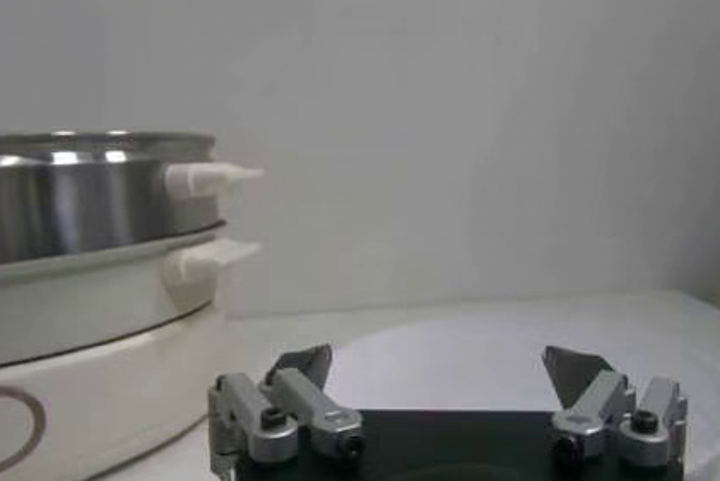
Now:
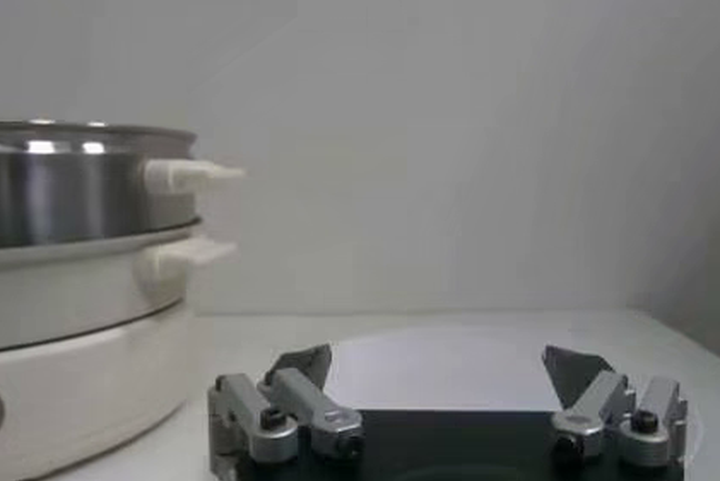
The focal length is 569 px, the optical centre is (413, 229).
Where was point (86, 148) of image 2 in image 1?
[108, 156]
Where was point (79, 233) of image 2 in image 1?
[107, 241]
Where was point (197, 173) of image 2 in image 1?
[216, 176]
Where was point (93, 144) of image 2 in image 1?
[114, 153]
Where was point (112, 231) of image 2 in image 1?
[138, 237]
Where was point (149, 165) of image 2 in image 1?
[169, 170]
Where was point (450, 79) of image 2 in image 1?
[466, 66]
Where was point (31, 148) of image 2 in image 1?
[56, 159]
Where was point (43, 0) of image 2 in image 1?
[62, 20]
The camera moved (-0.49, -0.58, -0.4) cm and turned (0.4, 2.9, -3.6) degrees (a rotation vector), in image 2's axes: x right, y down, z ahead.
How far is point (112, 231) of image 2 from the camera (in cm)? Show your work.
Match in image 1: (138, 237)
Lens distortion: small
Without the rotation = (138, 237) rotated by (-0.4, -2.9, 3.6) degrees = (101, 223)
Shift in x = 101 - 112 = -11 px
Pixels from centre = 101 - 413 = -312 px
Depth = (focal length * move right - pixels from centre * move ahead) / shift = (569 * (-0.49) - (-312) * (-0.4)) / (-11) = (-278.81 - 124.8) / (-11) = -403.61 / (-11) = 36.7 cm
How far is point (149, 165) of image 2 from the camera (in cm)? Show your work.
Match in image 1: (169, 170)
Lens distortion: small
Without the rotation = (169, 170) rotated by (-0.4, -2.9, 3.6) degrees = (139, 156)
Shift in x = 139 - 149 = -10 px
Pixels from centre = 139 - 413 = -274 px
Depth = (focal length * move right - pixels from centre * move ahead) / shift = (569 * (-0.49) - (-274) * (-0.4)) / (-10) = (-278.81 - 109.6) / (-10) = -388.41 / (-10) = 38.8 cm
